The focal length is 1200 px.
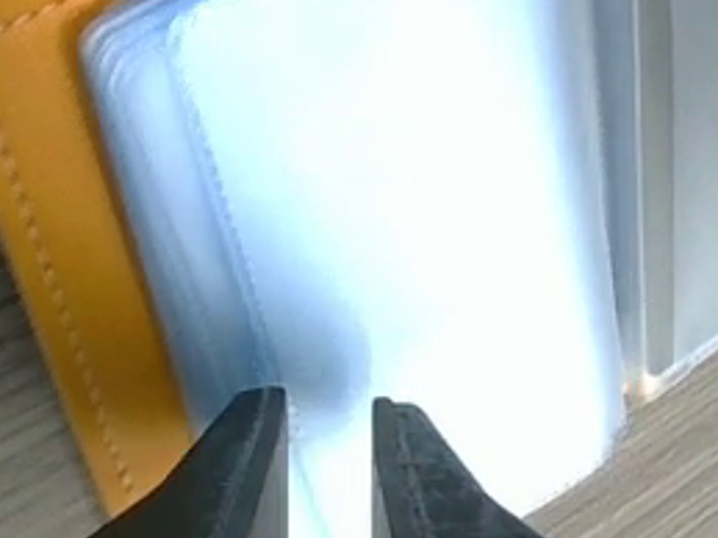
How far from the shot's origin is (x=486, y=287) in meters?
0.162

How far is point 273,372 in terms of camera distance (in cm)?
14.7

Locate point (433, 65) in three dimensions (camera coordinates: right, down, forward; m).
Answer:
(0.009, -0.024, 0.143)

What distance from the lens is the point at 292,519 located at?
15.9 centimetres

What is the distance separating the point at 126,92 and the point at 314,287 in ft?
0.118

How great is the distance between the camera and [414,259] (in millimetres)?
152

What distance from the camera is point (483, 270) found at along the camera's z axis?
0.160 metres

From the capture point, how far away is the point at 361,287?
0.488 feet

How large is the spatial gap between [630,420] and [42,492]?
0.111m

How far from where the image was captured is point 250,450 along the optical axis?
121mm

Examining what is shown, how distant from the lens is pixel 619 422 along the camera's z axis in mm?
196

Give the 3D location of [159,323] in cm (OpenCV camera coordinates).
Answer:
(-2.3, 0.6, 13.7)

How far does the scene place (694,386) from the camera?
0.223 m

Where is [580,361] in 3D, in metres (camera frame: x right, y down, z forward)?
(0.033, 0.014, 0.180)
